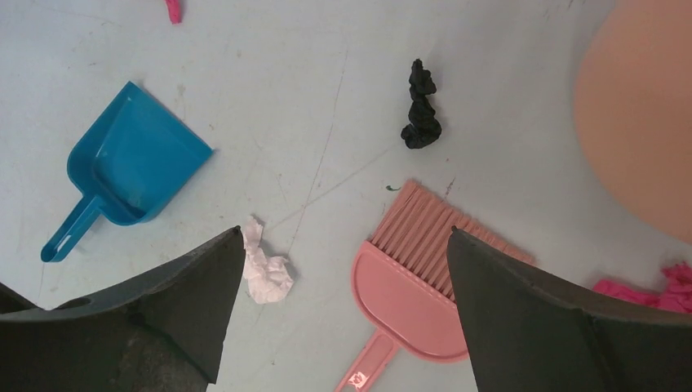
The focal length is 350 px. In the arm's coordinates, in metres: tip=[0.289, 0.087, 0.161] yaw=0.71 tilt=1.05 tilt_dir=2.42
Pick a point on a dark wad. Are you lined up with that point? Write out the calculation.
Dark wad: at (420, 110)
Spot straight below the gripper: (387, 242)
Offset right in the picture ≈ 0.030 m
Offset up in the picture ≈ 0.107 m
Picture right, in the arm's axes = (cos(yaw), sin(yaw)) = (cos(0.71), sin(0.71)) = (0.758, 0.652)
Picture up, in the arm's axes = (-sin(yaw), cos(yaw)) = (-0.652, 0.758)
Move = offset right × picture right + offset up × picture up = 0.030 × (0.758, 0.652) + 0.107 × (-0.652, 0.758) = (-0.047, 0.101) m
New position = tip + move = (0.289, 0.087) + (-0.047, 0.101) = (0.242, 0.188) m
Distance to move = √((-0.047)² + 0.101²) = 0.111 m
Lined up (within 0.02 m)? 0.111 ≥ 0.02, so no
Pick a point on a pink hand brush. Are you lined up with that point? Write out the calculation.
Pink hand brush: at (418, 278)
Spot straight below the gripper: (387, 242)
Offset right in the picture ≈ 0.024 m
Offset up in the picture ≈ -0.029 m
Picture right, in the arm's axes = (cos(yaw), sin(yaw)) = (cos(0.71), sin(0.71)) = (0.758, 0.652)
Picture up, in the arm's axes = (-sin(yaw), cos(yaw)) = (-0.652, 0.758)
Move = offset right × picture right + offset up × picture up = 0.024 × (0.758, 0.652) + (-0.029) × (-0.652, 0.758) = (0.037, -0.006) m
New position = tip + move = (0.289, 0.087) + (0.037, -0.006) = (0.326, 0.081) m
Distance to move = √(0.037² + (-0.006)²) = 0.037 m
Lined up (within 0.02 m)? 0.037 ≥ 0.02, so no
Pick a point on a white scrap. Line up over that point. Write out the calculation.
White scrap: at (266, 271)
Spot straight below the gripper: (387, 242)
Offset right in the picture ≈ -0.104 m
Offset up in the picture ≈ -0.026 m
Picture right, in the arm's axes = (cos(yaw), sin(yaw)) = (cos(0.71), sin(0.71)) = (0.758, 0.652)
Picture up, in the arm's axes = (-sin(yaw), cos(yaw)) = (-0.652, 0.758)
Move = offset right × picture right + offset up × picture up = -0.104 × (0.758, 0.652) + (-0.026) × (-0.652, 0.758) = (-0.062, -0.088) m
New position = tip + move = (0.289, 0.087) + (-0.062, -0.088) = (0.227, -0.001) m
Distance to move = √((-0.062)² + (-0.088)²) = 0.108 m
Lined up already (within 0.02 m)? 0.108 ≥ 0.02, so no
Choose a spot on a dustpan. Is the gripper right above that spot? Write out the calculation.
Dustpan: at (131, 163)
Spot straight below the gripper: (387, 242)
Offset right in the picture ≈ -0.262 m
Offset up in the picture ≈ 0.079 m
Picture right, in the arm's axes = (cos(yaw), sin(yaw)) = (cos(0.71), sin(0.71)) = (0.758, 0.652)
Picture up, in the arm's axes = (-sin(yaw), cos(yaw)) = (-0.652, 0.758)
Move = offset right × picture right + offset up × picture up = -0.262 × (0.758, 0.652) + 0.079 × (-0.652, 0.758) = (-0.250, -0.111) m
New position = tip + move = (0.289, 0.087) + (-0.250, -0.111) = (0.039, -0.024) m
Distance to move = √((-0.250)² + (-0.111)²) = 0.274 m
Lined up (within 0.02 m)? 0.274 ≥ 0.02, so no
